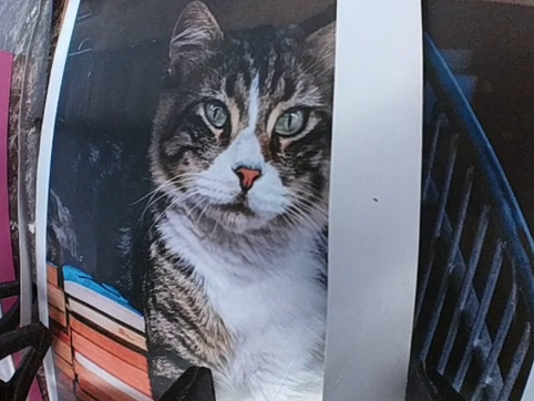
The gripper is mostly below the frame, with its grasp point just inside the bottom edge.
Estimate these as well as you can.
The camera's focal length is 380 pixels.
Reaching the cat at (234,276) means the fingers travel 0.028 m left, 0.001 m up and 0.047 m forward.
